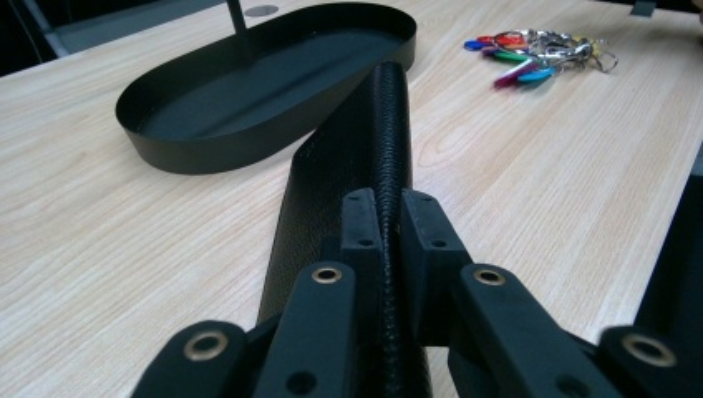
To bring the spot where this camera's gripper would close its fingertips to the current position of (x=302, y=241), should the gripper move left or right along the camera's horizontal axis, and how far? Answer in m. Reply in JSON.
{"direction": "left", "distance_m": 0.033}

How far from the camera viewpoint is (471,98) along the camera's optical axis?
1.019 ft

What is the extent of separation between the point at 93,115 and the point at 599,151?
42.4 centimetres

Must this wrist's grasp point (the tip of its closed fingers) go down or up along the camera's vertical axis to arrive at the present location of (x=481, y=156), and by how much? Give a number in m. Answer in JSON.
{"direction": "up", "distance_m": 0.038}

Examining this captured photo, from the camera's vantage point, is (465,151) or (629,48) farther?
(629,48)

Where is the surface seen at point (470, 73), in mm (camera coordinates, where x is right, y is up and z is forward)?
(112, 119, 341)

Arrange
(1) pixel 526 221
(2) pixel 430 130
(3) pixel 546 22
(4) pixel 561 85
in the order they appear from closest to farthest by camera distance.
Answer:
(1) pixel 526 221
(2) pixel 430 130
(4) pixel 561 85
(3) pixel 546 22

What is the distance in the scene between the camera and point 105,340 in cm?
17.4

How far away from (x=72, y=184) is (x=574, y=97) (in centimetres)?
40.1

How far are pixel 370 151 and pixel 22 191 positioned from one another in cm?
26.6

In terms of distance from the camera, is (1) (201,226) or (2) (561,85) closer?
(1) (201,226)

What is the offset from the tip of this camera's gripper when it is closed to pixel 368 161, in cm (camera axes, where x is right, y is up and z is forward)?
(-0.2, 2.4, 4.4)

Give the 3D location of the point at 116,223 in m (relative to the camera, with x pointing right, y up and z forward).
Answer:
(-0.152, -0.015, 0.231)

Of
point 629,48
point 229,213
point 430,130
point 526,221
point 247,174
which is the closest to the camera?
point 526,221

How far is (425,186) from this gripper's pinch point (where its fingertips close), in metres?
0.131

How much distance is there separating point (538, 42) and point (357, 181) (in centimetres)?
31.4

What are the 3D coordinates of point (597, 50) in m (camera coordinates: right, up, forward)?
(0.239, 0.145, 0.348)

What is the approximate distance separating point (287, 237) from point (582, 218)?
0.561 ft

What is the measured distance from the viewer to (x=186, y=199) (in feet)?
0.796

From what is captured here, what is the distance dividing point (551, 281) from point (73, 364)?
0.235m

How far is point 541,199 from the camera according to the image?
22.2 centimetres

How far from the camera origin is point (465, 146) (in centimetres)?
26.4

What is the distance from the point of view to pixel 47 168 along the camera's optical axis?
0.907ft

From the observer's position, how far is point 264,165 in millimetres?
265

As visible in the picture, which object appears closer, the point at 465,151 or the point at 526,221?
the point at 526,221

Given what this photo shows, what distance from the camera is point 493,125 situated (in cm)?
28.0

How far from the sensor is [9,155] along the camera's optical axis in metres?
0.293
